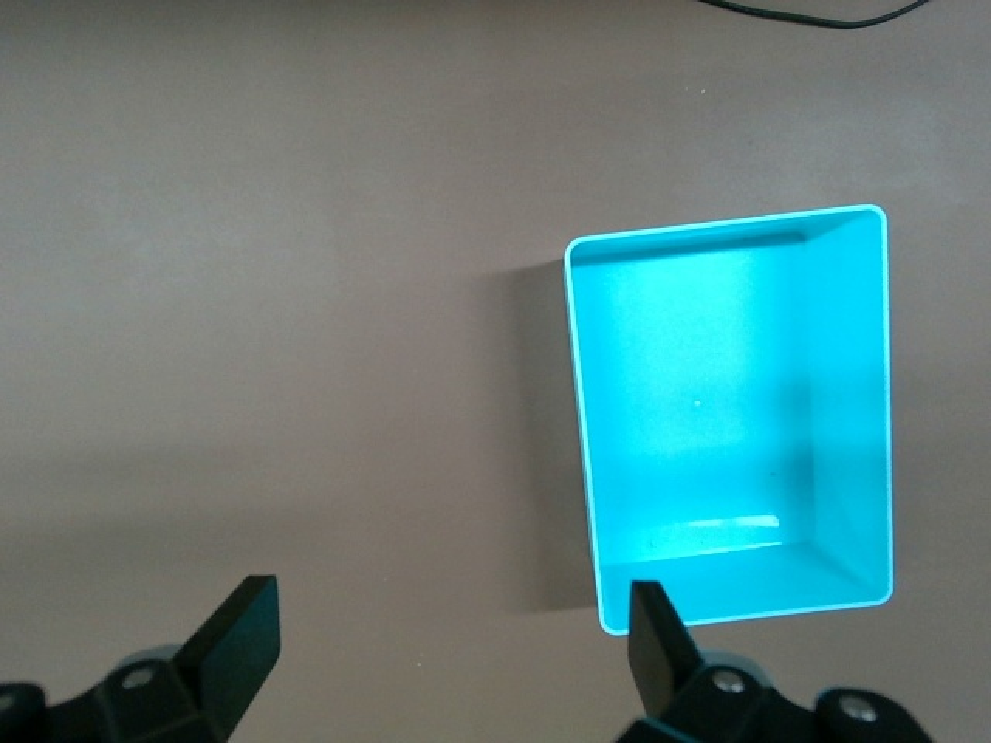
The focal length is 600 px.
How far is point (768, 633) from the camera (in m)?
0.604
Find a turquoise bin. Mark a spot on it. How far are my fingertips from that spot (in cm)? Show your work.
Where the fingertips would meet: pixel (459, 592), depth: about 16.4 cm
Turquoise bin: pixel (731, 339), depth: about 56.5 cm
Forward = object depth - fingertip depth = 56.5 - 16.4 = 40.1 cm
Right of the fingertips: about 23.0 cm
Down from the fingertips: about -9.2 cm
Distance = sqrt(forward^2 + right^2 + down^2) = sqrt(40.1^2 + 23.0^2 + (-9.2)^2) = 47.1 cm
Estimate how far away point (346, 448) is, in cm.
57.4
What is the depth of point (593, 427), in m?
0.574
